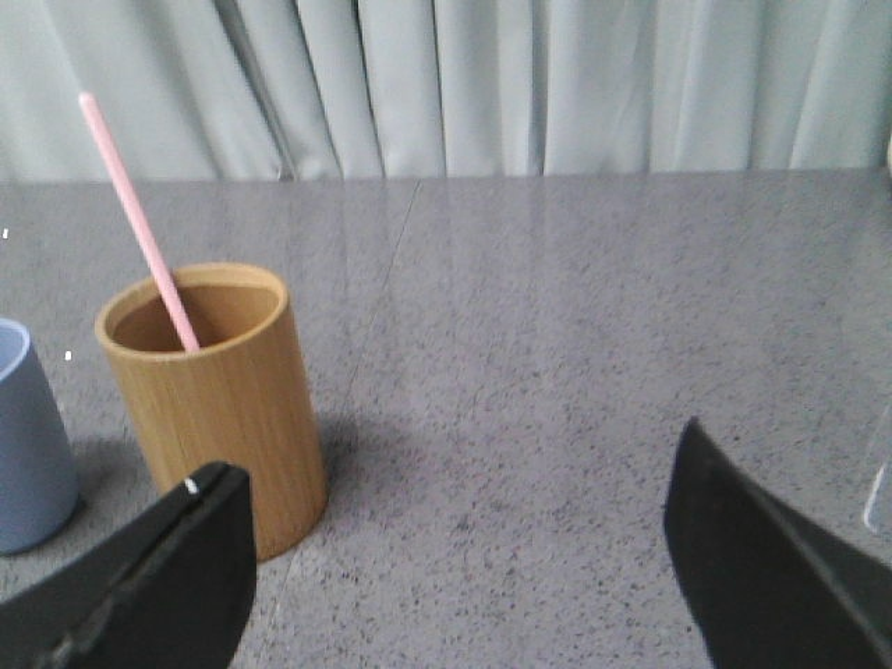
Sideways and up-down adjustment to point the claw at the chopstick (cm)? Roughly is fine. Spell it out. left by fifteen centimetres; up by zero centimetres
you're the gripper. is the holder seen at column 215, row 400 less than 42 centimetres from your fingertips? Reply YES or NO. YES
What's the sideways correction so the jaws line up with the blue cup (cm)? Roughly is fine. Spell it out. left by twenty centimetres
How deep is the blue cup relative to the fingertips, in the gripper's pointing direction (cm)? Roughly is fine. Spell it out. nineteen centimetres
